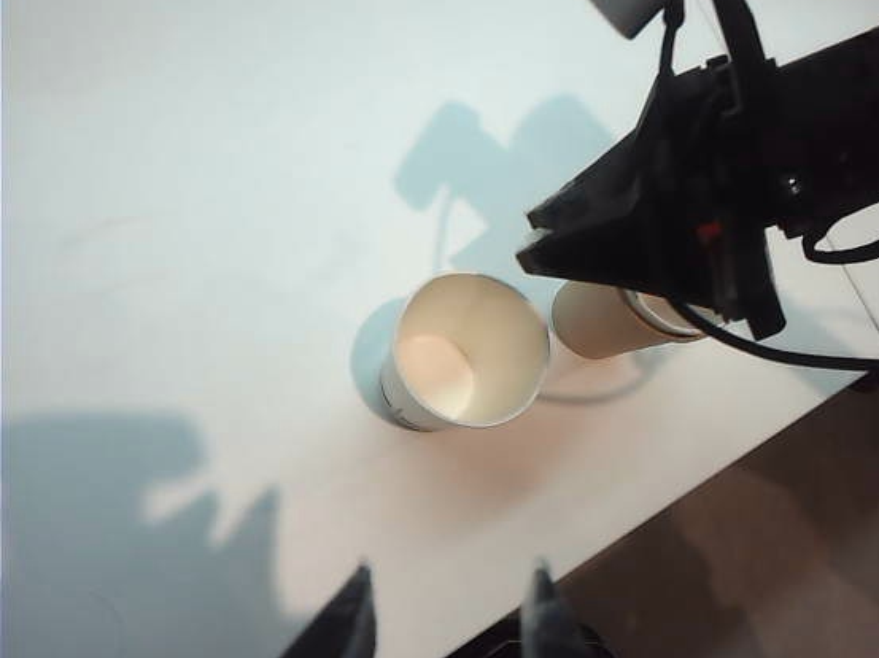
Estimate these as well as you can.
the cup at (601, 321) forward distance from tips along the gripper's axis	27.0 centimetres
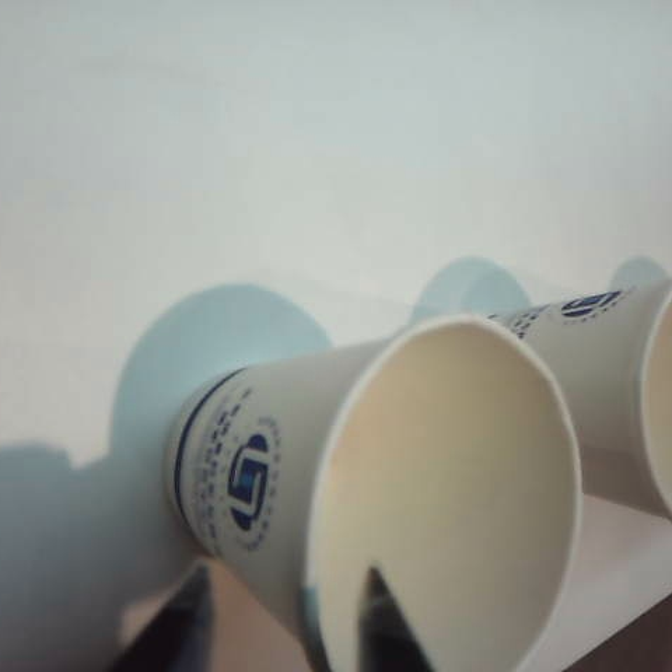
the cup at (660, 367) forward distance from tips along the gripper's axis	12.1 centimetres
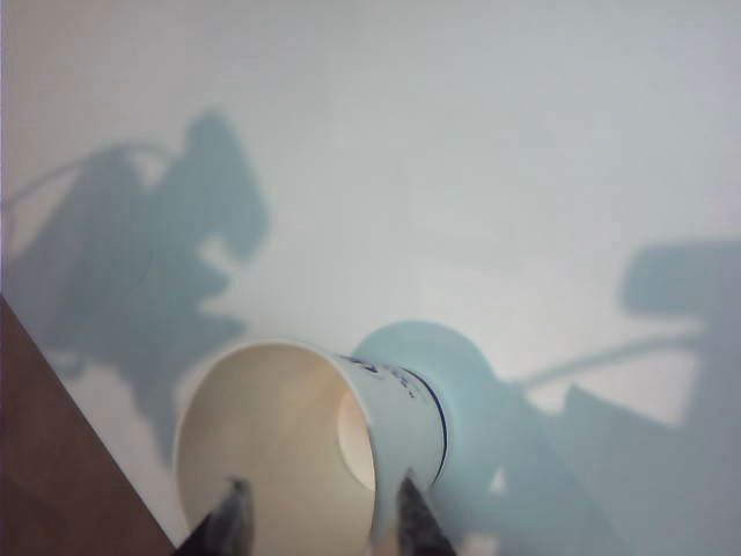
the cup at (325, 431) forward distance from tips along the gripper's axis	10.0 centimetres
